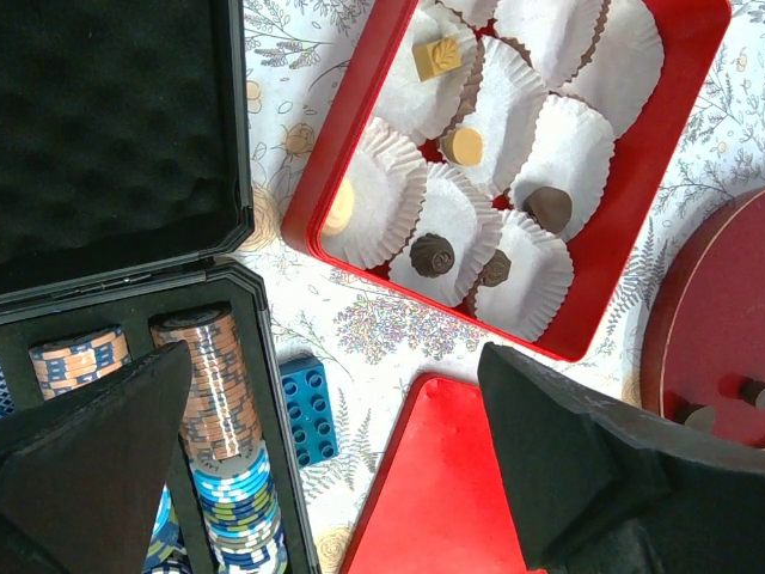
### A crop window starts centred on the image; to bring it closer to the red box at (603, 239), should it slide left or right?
right

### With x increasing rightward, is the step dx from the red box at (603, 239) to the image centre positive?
no

